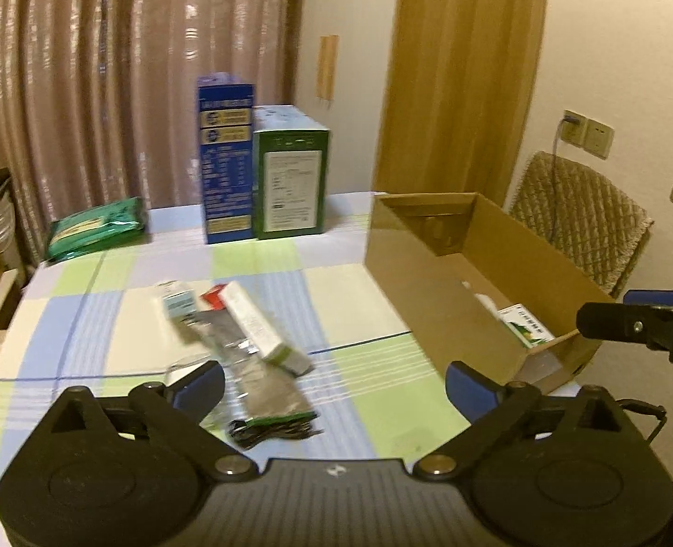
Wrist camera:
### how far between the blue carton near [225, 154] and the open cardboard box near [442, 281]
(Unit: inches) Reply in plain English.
Straight-line distance, the blue carton near [225, 154] to the open cardboard box near [442, 281]: 15.0 inches.

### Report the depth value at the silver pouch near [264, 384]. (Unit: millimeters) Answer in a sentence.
From the lens, the silver pouch near [264, 384] is about 328 millimeters away.

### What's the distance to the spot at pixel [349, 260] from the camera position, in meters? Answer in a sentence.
Along the camera's viewing axis, the spot at pixel [349, 260] is 0.598 meters out.

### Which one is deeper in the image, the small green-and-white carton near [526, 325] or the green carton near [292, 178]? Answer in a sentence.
Out of the green carton near [292, 178] and the small green-and-white carton near [526, 325], the one further from the camera is the green carton.

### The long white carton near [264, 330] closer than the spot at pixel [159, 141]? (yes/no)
Yes.

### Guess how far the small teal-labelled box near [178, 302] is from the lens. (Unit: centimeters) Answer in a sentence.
The camera sees the small teal-labelled box near [178, 302] at a depth of 37.1 centimeters.

